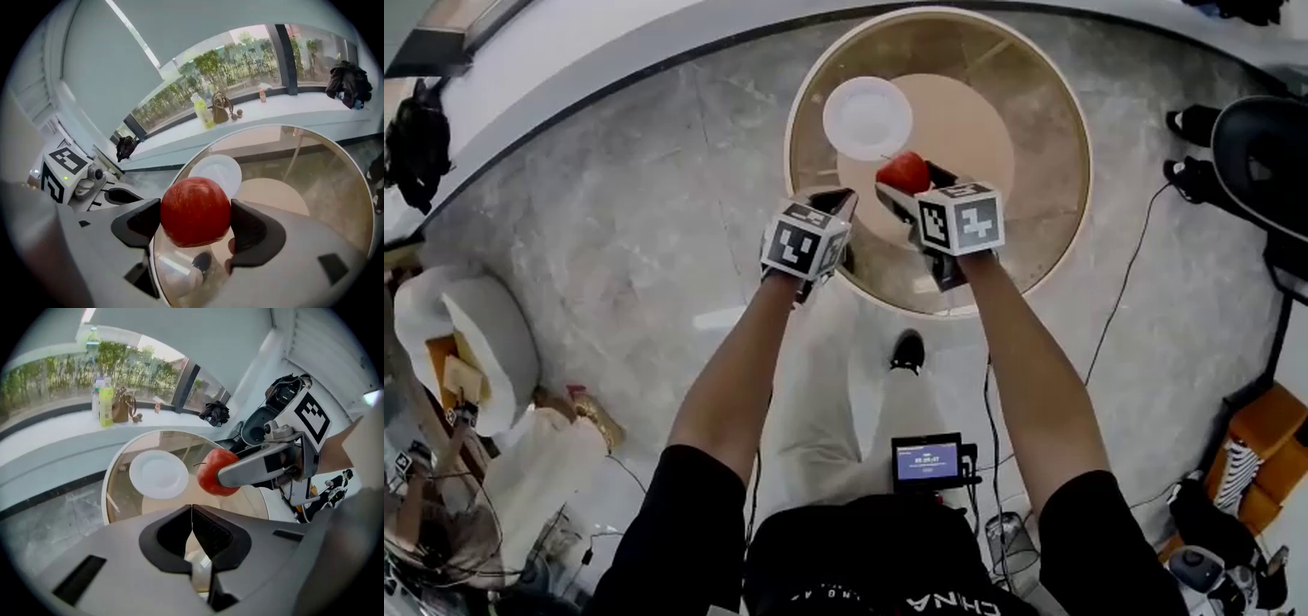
The camera is separated from the white plate located at column 219, row 171 by twenty-four centimetres.
The camera is separated from the red apple located at column 196, row 212 by six centimetres.
The camera is separated from the spot at column 161, row 117 by one hundred four centimetres.
The camera is separated from the spot at column 190, row 198 by seven centimetres.
